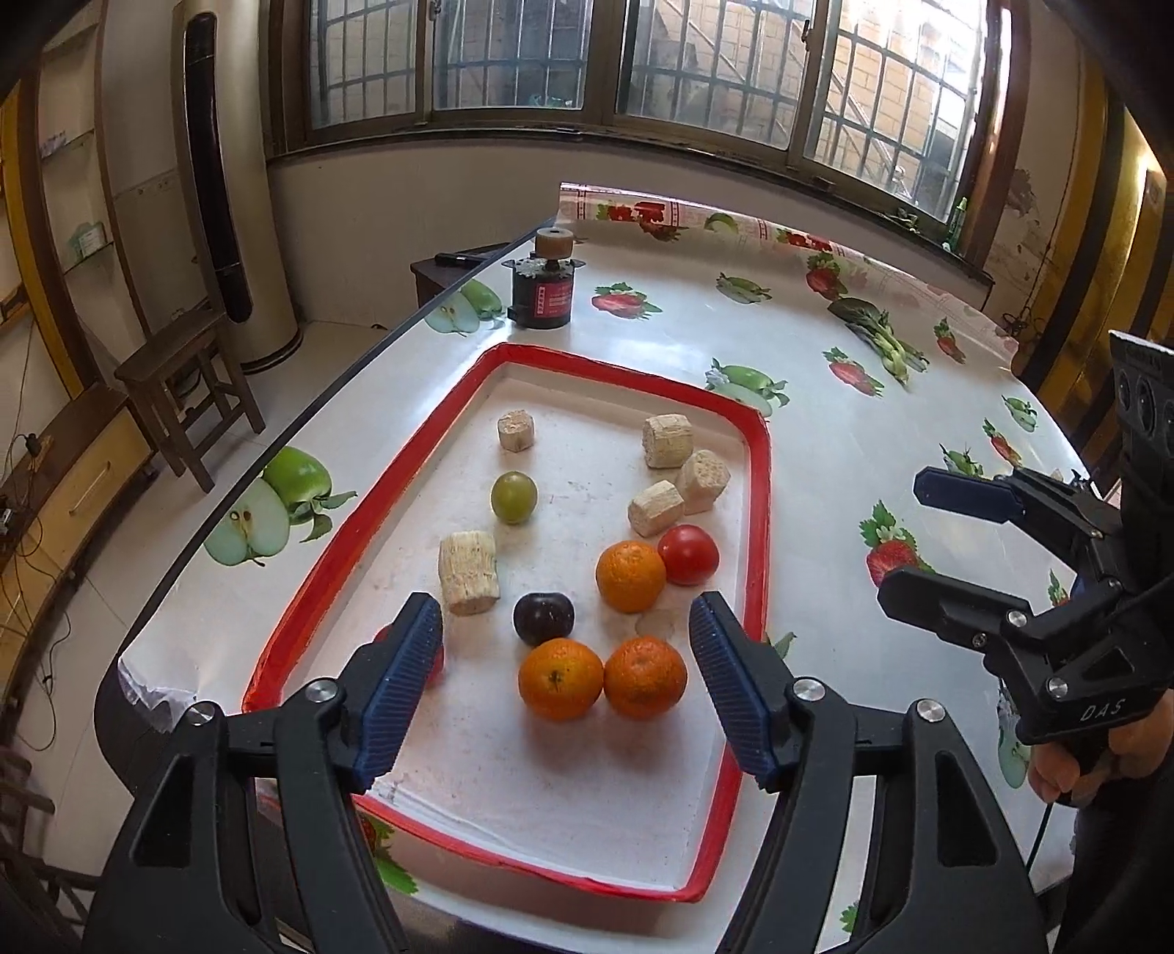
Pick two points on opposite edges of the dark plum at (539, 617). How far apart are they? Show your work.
Physical size ~ 2.8 cm
Endpoints: (513, 626), (573, 607)
Size in the image = sqrt((573 - 513)**2 + (626 - 607)**2) = 63 px
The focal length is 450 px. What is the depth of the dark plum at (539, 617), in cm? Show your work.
Depth = focal length * physical size / size in the image = 450 * 2.8 / 63 = 20.0 cm
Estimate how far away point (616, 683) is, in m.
0.171
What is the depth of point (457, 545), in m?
0.208
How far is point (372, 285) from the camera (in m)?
1.661
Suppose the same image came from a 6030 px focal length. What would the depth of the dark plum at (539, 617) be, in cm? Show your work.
Depth = focal length * physical size / size in the image = 6030 * 2.8 / 63 = 268.0 cm
